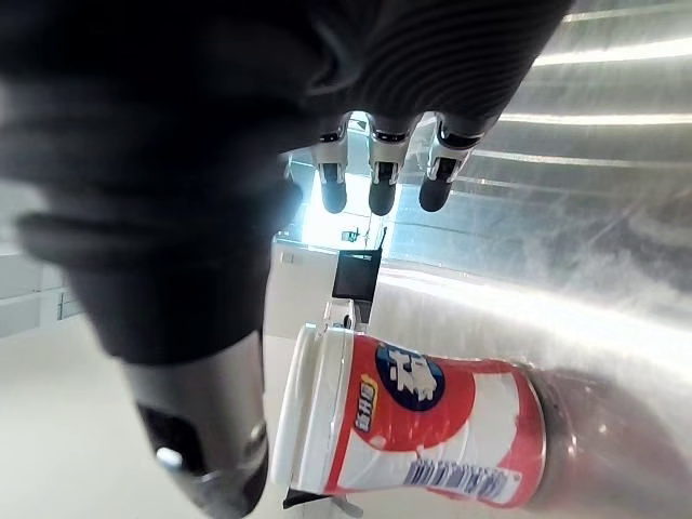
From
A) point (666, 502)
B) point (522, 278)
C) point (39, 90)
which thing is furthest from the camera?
point (522, 278)

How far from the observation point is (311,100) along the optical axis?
0.06 m

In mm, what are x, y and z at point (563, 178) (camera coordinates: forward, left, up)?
(178, -123, 50)

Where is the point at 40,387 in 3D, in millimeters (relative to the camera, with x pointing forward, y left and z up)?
(1529, 1395, -547)

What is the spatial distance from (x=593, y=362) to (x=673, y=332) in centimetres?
3.3

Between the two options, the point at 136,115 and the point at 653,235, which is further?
the point at 653,235

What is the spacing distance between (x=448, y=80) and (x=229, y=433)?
9.2 cm

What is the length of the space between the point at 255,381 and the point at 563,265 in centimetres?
16.4

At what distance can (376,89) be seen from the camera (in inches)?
3.01

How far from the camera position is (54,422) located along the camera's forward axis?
135.6cm

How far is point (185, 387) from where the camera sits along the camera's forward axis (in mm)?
63

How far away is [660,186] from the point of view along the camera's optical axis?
0.408 feet

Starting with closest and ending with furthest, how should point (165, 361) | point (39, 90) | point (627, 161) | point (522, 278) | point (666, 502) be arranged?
point (39, 90) < point (165, 361) < point (666, 502) < point (627, 161) < point (522, 278)

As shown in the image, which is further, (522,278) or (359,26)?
(522,278)

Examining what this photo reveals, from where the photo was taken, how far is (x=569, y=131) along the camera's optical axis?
0.18 m

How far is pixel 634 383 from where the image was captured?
4.65 inches

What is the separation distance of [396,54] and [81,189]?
6.1cm

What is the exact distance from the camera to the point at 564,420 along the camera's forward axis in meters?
0.13

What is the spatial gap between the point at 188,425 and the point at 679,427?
0.14 metres

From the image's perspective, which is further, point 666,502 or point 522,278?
point 522,278

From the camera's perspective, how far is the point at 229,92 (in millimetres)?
45

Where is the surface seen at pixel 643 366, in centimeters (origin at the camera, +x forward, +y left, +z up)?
(11.7, -11.0, -3.4)

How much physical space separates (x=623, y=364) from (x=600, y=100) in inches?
5.05
